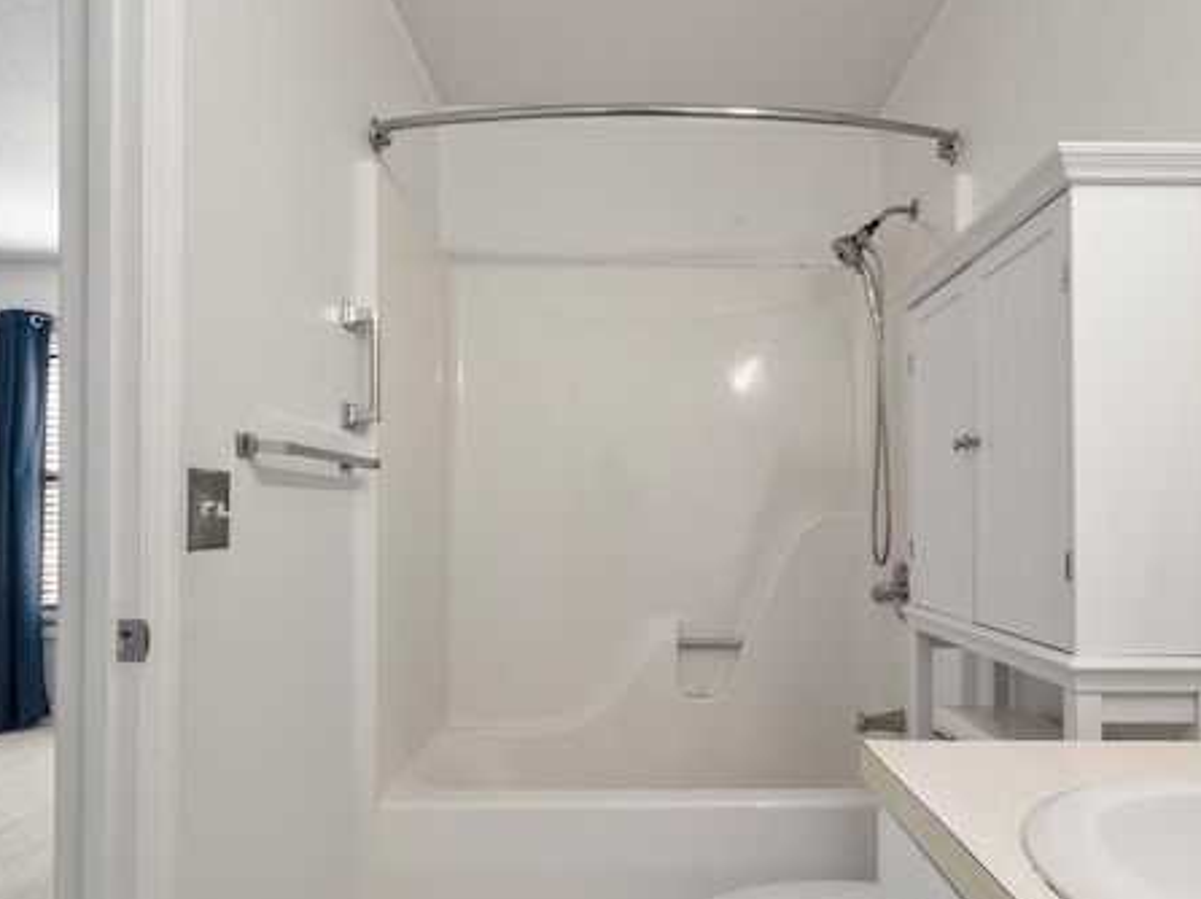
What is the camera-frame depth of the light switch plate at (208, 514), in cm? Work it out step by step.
Edge pixels: (207, 468), (206, 551)
Real size across the line of sight ≈ 12.2 cm
Apparent size = √((207 - 206)² + (551 - 468)²) = 83 px
Focal length ≈ 900 px
Depth = focal length × real size / apparent size = 900 × 12.2 / 83 = 132.3 cm
